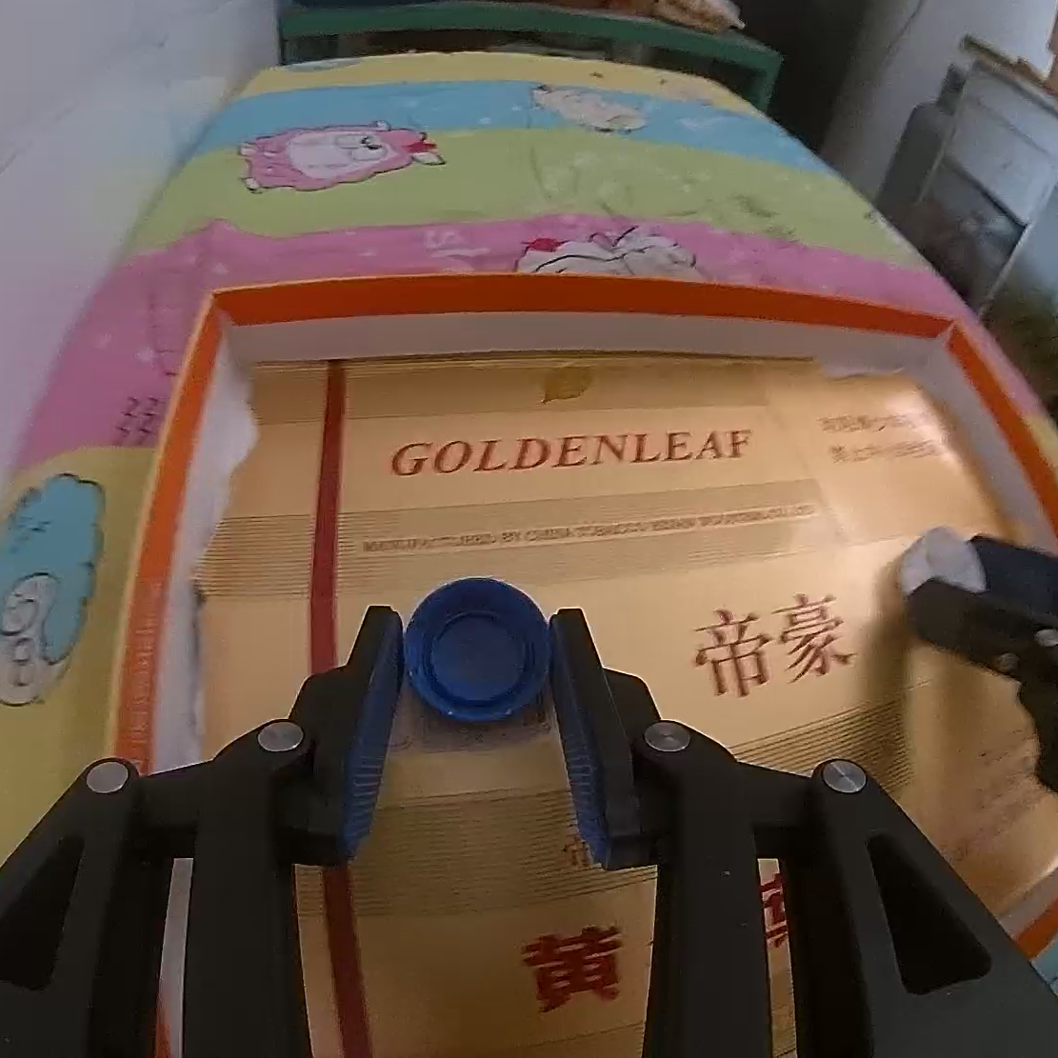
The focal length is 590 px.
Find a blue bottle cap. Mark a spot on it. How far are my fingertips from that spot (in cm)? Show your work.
Where the fingertips would meet: at (479, 626), depth ≈ 13.1 cm
Blue bottle cap: at (476, 648), depth ≈ 12.2 cm
Ahead = object depth - fingertip depth = 12.2 - 13.1 = -0.9 cm
Right of the fingertips ≈ -0.1 cm
Down from the fingertips ≈ 0.3 cm
Total distance = sqrt(ahead^2 + right^2 + down^2) = sqrt((-0.9)^2 + (-0.1)^2 + 0.3^2) = 1.0 cm
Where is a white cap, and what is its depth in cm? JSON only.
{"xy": [941, 557], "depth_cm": 14.0}
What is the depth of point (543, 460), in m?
0.170
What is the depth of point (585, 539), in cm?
15.2
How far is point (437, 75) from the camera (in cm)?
41.9
